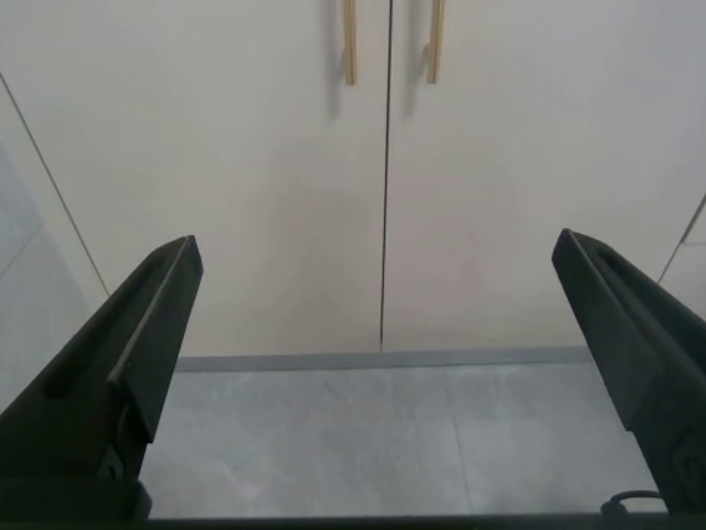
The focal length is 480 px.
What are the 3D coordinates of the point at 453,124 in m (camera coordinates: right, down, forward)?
(0.108, -0.153, 0.522)

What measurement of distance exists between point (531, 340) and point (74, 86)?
0.72 metres

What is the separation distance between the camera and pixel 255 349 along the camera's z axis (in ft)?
2.52

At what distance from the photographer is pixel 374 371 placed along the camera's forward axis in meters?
0.90

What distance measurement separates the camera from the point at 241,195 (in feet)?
1.86

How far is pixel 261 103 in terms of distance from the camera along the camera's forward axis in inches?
19.42

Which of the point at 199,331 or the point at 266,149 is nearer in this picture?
the point at 266,149

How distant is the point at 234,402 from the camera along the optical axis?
841 mm

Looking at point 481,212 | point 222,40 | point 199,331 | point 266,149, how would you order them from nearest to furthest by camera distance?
point 222,40 → point 266,149 → point 481,212 → point 199,331

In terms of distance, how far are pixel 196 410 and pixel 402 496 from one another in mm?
379

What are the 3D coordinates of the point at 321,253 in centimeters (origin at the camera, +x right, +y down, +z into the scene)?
(-4.4, -1.5, 63.8)

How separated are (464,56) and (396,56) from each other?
0.07m

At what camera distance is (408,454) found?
77.0 centimetres

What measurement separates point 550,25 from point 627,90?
0.394 ft

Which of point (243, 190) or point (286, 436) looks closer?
point (243, 190)

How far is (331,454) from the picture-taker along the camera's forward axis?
2.521 ft

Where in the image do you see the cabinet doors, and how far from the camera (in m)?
[537, 177], 0.574 m

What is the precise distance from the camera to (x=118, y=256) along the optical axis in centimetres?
62.1
